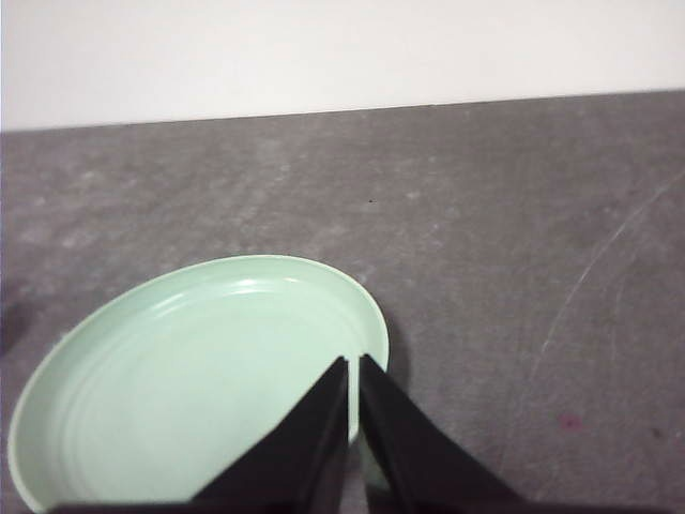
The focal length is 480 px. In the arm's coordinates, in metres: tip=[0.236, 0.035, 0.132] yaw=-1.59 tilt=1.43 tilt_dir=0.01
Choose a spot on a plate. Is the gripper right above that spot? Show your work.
Plate: pixel (193, 386)
Where the gripper would land: below the image
Gap right in the image ~ -0.114 m
Gap up in the image ~ 0.116 m
Image right, in the arm's axes = (cos(yaw), sin(yaw)) = (cos(-1.59), sin(-1.59)) = (-0.019, -1.000)
Image up, in the arm's axes = (-sin(yaw), cos(yaw)) = (1.000, -0.019)
Move = gap right * image right + gap up * image up = -0.114 * (-0.019, -1.000) + 0.116 * (1.000, -0.019) = (0.118, 0.112) m
New position = tip + move = (0.236, 0.035) + (0.118, 0.112) = (0.354, 0.147) m
Length of the move = sqrt(0.118**2 + 0.112**2) = 0.163 m
Lined up (within 0.02 m)? 0.163 >= 0.02, so no
